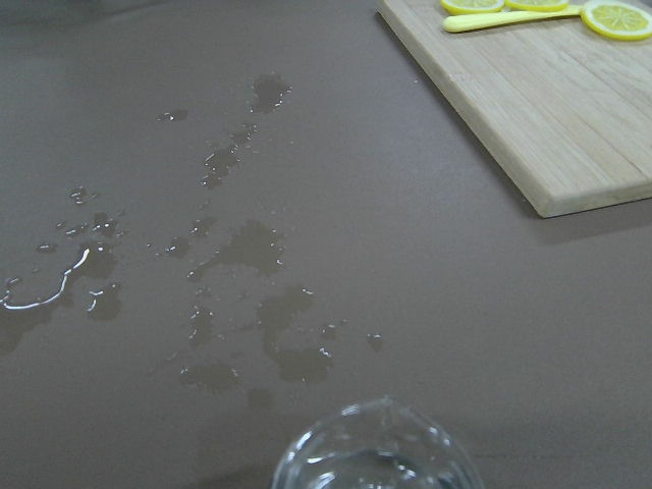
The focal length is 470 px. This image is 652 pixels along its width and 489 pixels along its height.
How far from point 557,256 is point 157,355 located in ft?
0.71

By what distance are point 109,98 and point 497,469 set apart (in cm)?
38.2

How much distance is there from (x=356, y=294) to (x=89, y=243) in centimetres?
16.0

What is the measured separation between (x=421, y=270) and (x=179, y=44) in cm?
34.7

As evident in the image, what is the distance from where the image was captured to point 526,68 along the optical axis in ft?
1.21

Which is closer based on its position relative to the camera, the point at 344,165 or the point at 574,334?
the point at 574,334

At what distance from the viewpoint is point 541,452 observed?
0.19 metres

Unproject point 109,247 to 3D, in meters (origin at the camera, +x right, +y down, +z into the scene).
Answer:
(-0.126, 0.002, 0.273)

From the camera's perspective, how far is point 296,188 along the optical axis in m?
0.30

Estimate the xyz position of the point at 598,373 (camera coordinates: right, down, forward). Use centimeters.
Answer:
(12.2, 5.9, 21.2)

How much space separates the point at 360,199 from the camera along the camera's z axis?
29.6 cm

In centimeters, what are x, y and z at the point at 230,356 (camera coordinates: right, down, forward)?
(-4.6, 5.3, 22.3)

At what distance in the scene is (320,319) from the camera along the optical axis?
0.772ft

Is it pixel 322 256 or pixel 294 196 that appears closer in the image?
pixel 322 256

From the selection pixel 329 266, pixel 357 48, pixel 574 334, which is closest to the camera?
pixel 574 334

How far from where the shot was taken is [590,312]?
0.23m

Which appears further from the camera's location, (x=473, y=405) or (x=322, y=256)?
(x=322, y=256)

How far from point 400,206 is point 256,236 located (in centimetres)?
9.0

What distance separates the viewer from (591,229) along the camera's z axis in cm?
27.2

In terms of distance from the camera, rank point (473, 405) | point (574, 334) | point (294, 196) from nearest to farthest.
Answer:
1. point (473, 405)
2. point (574, 334)
3. point (294, 196)

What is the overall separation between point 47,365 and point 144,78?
27.7cm

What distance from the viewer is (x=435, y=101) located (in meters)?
0.37

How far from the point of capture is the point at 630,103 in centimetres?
32.9
